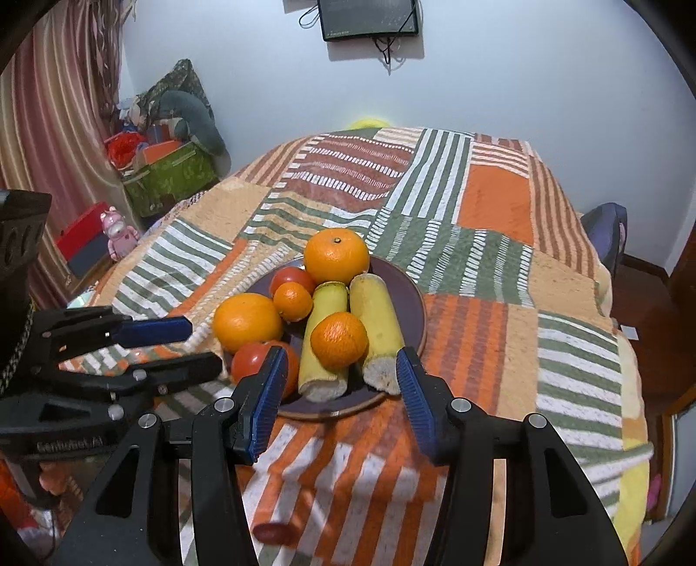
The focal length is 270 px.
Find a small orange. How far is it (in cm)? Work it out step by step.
Position in the image: (339, 338)
Edge pixels: (313, 353), (364, 327)
Size in pixels = sqrt((364 - 313)^2 + (353 - 327)^2) = 57 px
True size: about 3.6 cm
Distance = focal length * true size / size in pixels = 270 * 3.6 / 57 = 17.1 cm
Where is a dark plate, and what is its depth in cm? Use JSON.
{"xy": [407, 299], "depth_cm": 24.3}
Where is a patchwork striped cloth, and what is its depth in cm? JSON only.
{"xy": [472, 215], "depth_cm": 32.6}
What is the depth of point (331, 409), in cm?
17.7
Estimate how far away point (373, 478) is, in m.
0.132
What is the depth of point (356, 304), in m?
0.218
